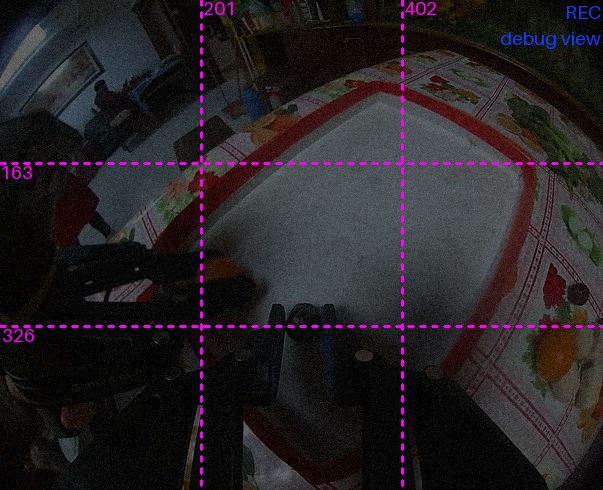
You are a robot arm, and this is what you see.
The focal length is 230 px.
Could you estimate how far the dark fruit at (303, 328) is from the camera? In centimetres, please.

11.6 cm.

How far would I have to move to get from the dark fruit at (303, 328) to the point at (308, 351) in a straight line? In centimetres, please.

2.2 cm.

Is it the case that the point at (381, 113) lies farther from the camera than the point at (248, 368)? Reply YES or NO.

YES.

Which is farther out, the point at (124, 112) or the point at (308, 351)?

The point at (124, 112).

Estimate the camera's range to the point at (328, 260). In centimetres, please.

15.1 cm.

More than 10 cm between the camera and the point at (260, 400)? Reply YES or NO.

NO.

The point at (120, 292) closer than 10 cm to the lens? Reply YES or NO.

NO.

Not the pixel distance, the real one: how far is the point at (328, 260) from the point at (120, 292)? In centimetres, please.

20.7 cm.

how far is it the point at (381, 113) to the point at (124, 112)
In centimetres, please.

347.8 cm.

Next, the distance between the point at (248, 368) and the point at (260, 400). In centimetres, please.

1.3 cm.

